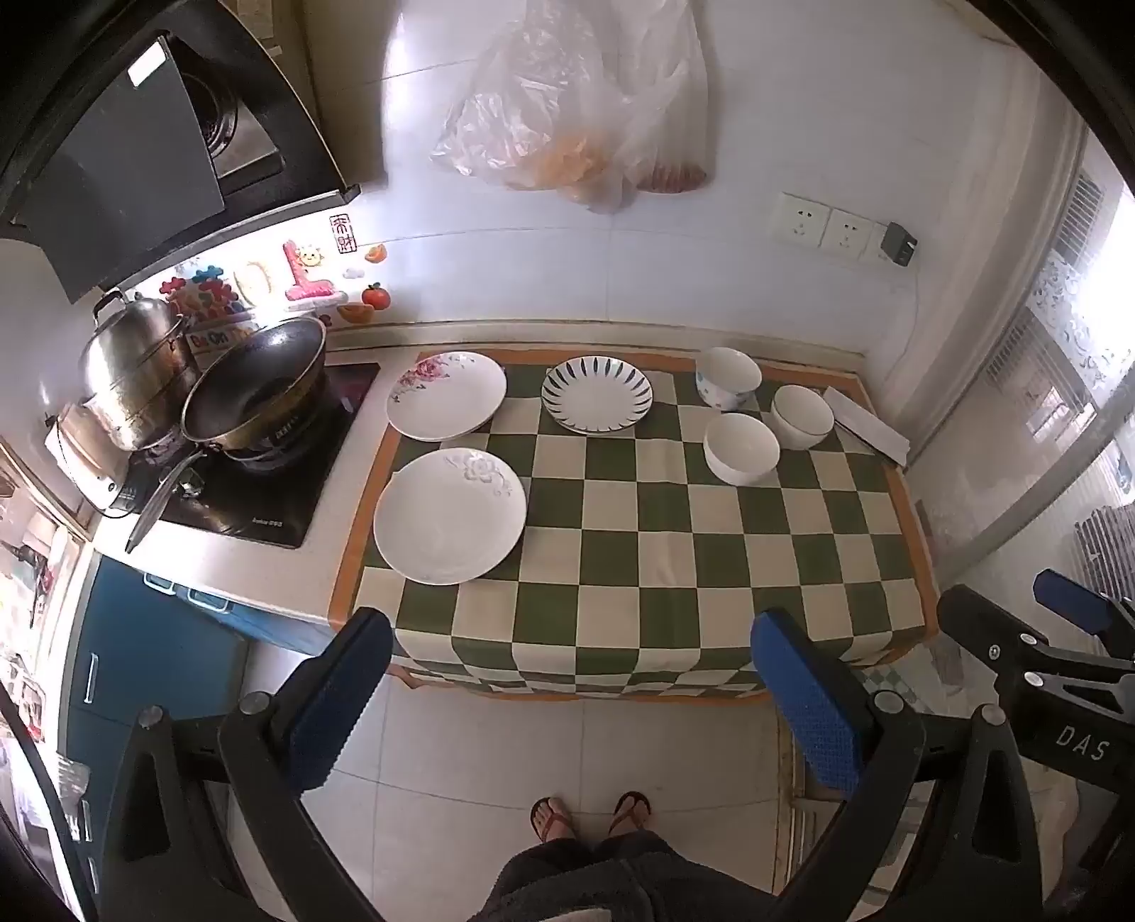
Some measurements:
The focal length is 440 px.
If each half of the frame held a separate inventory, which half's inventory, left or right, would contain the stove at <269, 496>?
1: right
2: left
2
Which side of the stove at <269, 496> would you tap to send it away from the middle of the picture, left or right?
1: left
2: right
2
